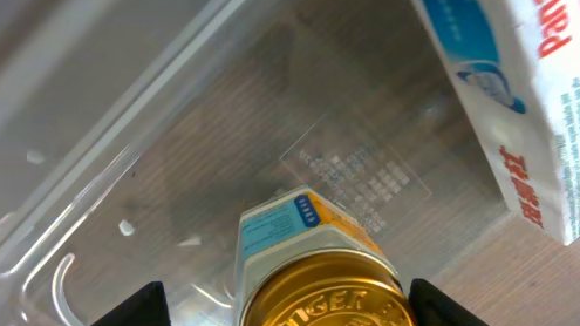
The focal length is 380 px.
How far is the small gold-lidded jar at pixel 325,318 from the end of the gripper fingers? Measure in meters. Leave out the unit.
0.017
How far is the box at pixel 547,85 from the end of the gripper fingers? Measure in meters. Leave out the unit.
0.073
